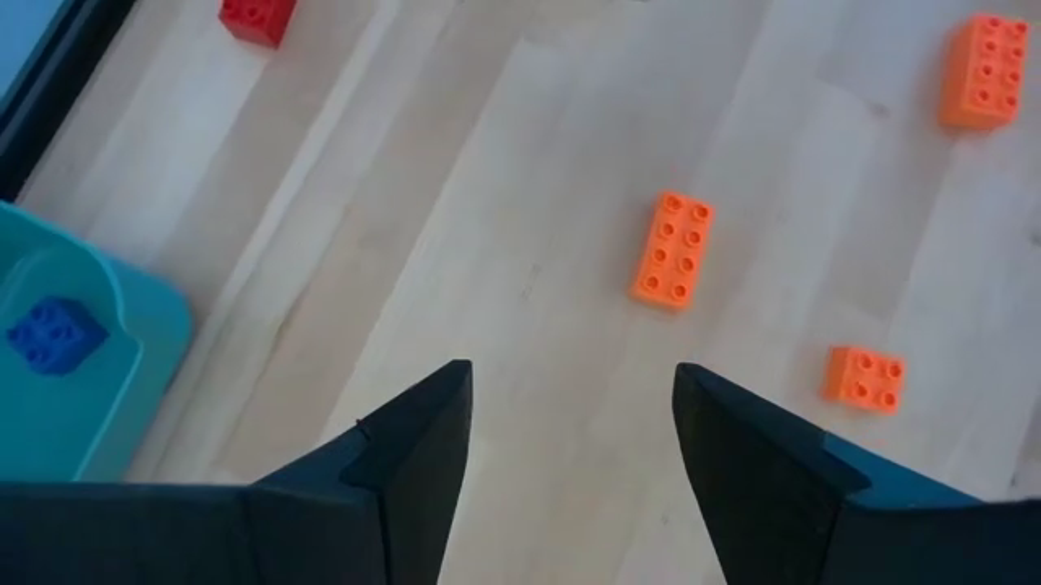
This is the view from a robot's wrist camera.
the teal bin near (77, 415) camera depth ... 308mm
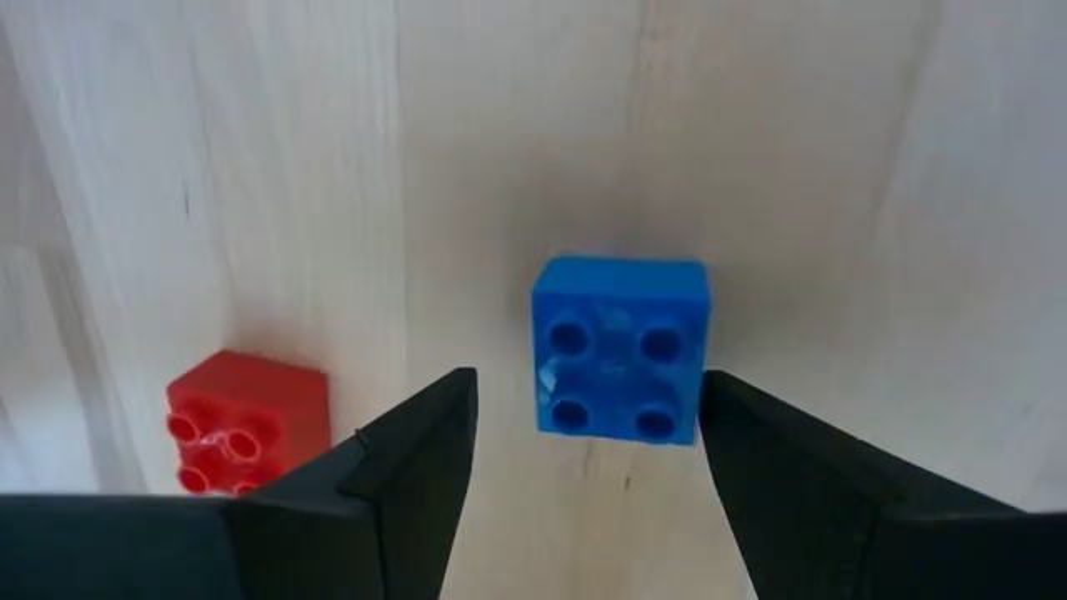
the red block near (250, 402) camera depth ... 129mm
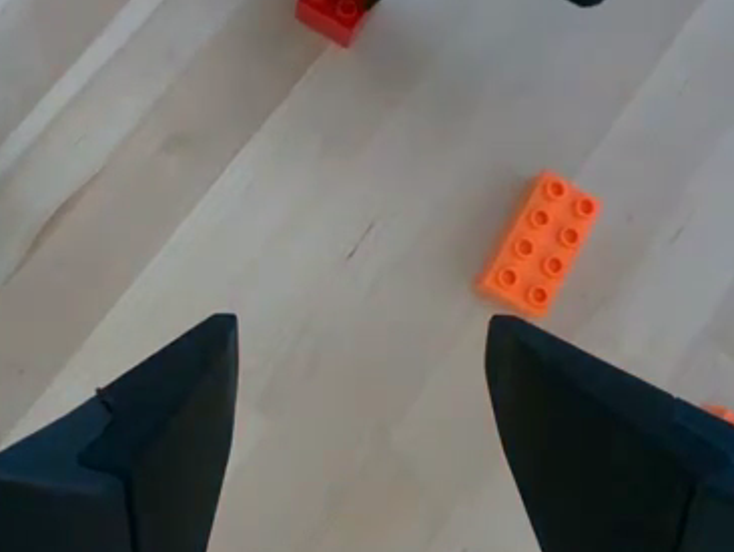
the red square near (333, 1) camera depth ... 321mm
